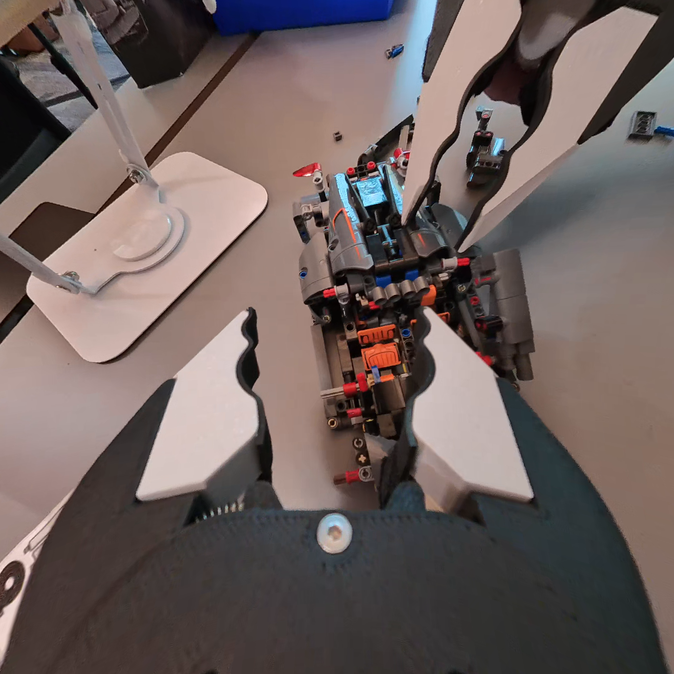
The actual distance between pixel (630, 540) and pixel (289, 55) is close to five hundred ninety millimetres.
Along the camera's viewing axis, pixel (174, 113) is three hundred seventy-seven millimetres out.
Seen from the camera, pixel (160, 466) lies at a depth of sixty-four millimetres.
Between pixel (289, 55) and pixel (369, 198), the lens is nearest to pixel (369, 198).
In camera coordinates, pixel (630, 540) has a depth of one hundred forty-five millimetres.
The depth of pixel (312, 162) is two hundred ninety-seven millimetres.
Pixel (53, 95) has a depth from the camera of two thousand one hundred ninety-six millimetres.
